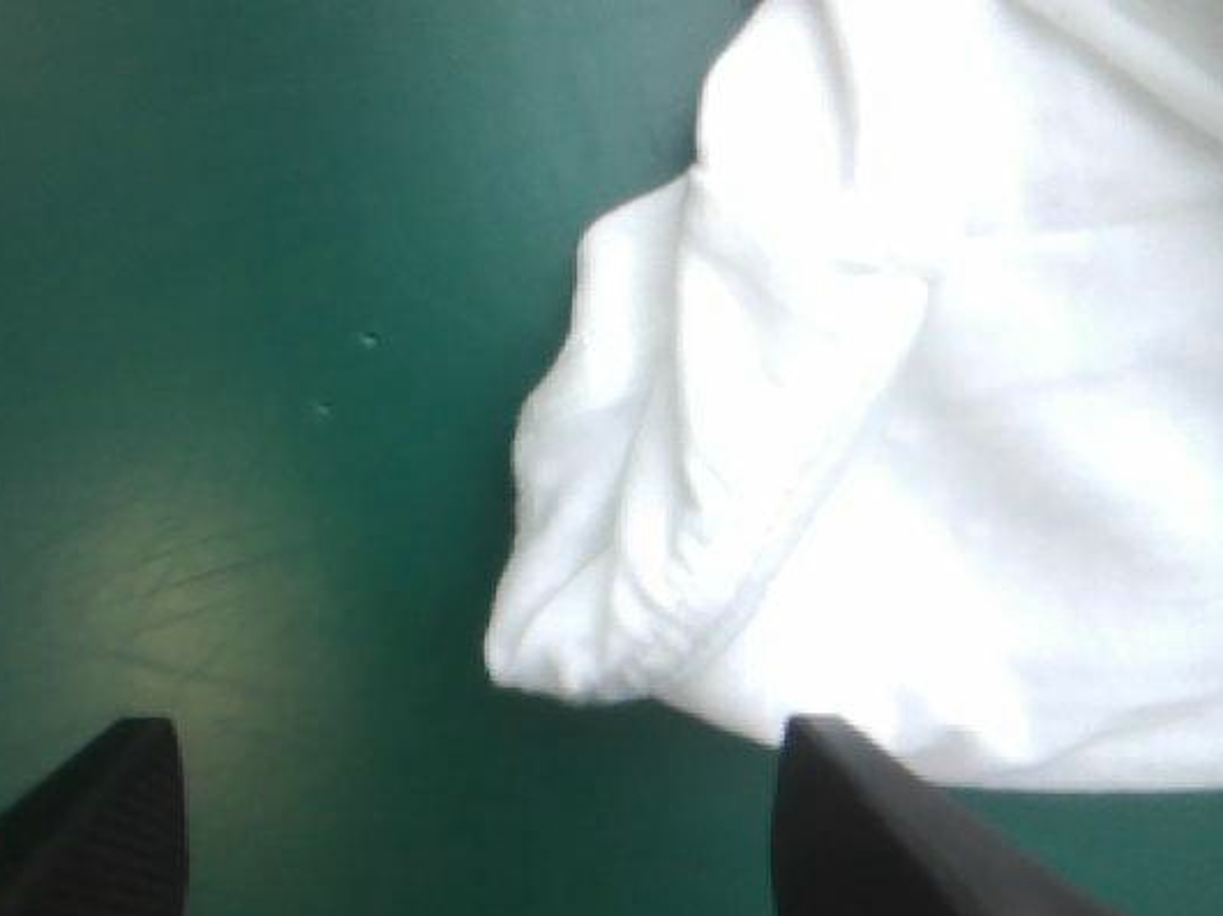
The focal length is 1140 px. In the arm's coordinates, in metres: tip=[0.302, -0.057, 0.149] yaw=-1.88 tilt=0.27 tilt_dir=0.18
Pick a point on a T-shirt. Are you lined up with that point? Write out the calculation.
T-shirt: pixel (854, 441)
Going straight down, the gripper lands at: (532, 656)
Offset right in the image ≈ 0.048 m
Offset up in the image ≈ 0.032 m
Image right, in the arm's axes = (cos(yaw), sin(yaw)) = (cos(-1.88), sin(-1.88)) = (-0.304, -0.953)
Image up, in the arm's axes = (-sin(yaw), cos(yaw)) = (0.953, -0.304)
Move = offset right · image right + offset up · image up = 0.048 · (-0.304, -0.953) + 0.032 · (0.953, -0.304) = (0.016, -0.055) m
Target = tip + move = (0.302, -0.057) + (0.016, -0.055) = (0.318, -0.112) m
Length of the move = √(0.016² + (-0.055)²) = 0.057 m
Lined up (within 0.02 m)? 0.057 ≥ 0.02, so no
